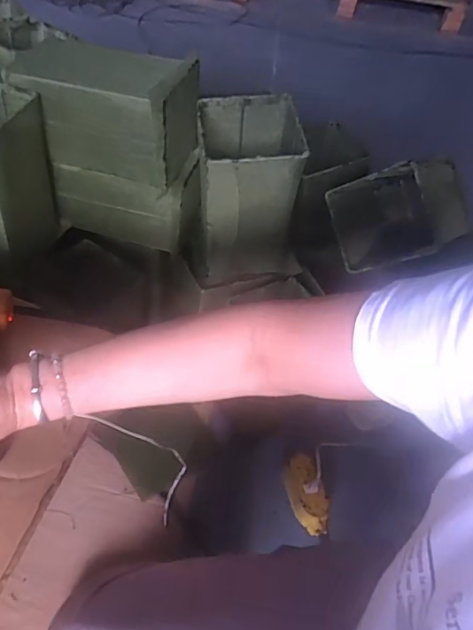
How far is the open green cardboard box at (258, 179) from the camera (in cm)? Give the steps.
Opposite edges: (255, 95), (248, 277)
Real size ≈ 28.9 cm
Size in pixels = √((255 - 248)² + (277 - 95)²) = 182 px
Focal length ≈ 500 px
Distance from the camera = focal length · real size / size in pixels = 500 · 28.9 / 182 = 79.4 cm
